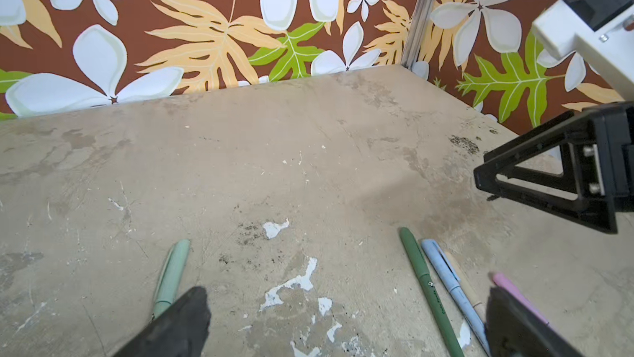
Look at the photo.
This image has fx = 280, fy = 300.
Measured from the fingertips, the sage pen near (411, 246) is 24.8 cm away.
The separation between the fingertips and the pink pen near (500, 279) measures 29.7 cm.
